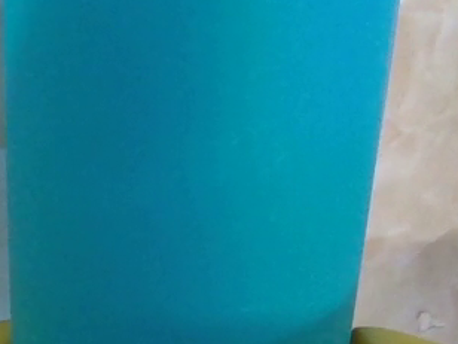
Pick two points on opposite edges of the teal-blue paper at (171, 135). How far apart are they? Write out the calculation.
True size: about 4.6 cm
Edges: (9, 135), (376, 135)
Size in pixels = 376 - 9 = 367 px
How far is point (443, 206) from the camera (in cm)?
17.7
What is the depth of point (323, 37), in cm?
6.5
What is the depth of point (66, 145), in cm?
6.6
